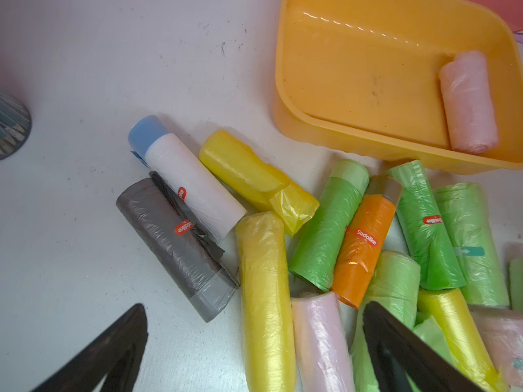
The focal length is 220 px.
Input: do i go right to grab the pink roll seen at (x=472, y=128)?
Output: Yes.
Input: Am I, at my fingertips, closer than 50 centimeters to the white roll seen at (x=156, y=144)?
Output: Yes.
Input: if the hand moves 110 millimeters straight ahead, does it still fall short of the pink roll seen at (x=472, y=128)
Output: Yes.
